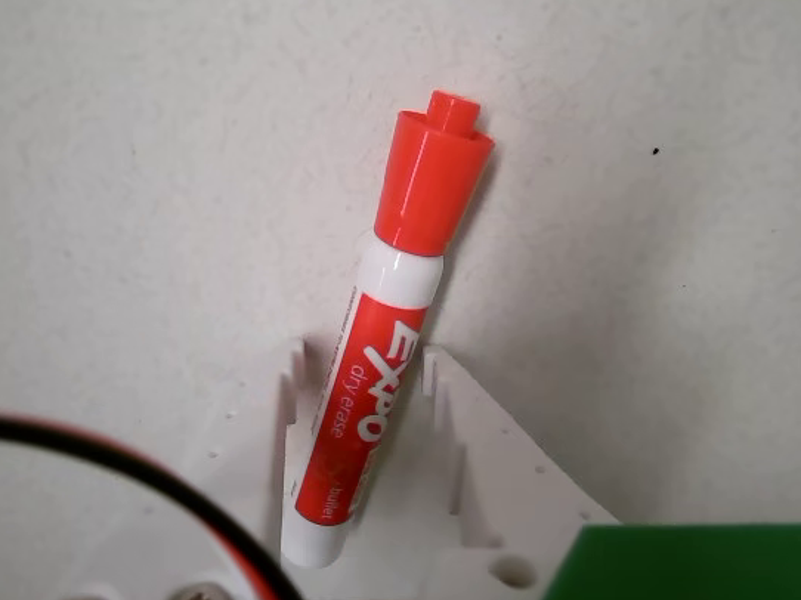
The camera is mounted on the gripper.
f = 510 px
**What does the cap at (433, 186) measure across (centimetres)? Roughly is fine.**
About 2 centimetres

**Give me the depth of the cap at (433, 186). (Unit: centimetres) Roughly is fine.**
About 10 centimetres

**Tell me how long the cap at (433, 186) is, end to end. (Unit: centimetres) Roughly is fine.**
About 3 centimetres

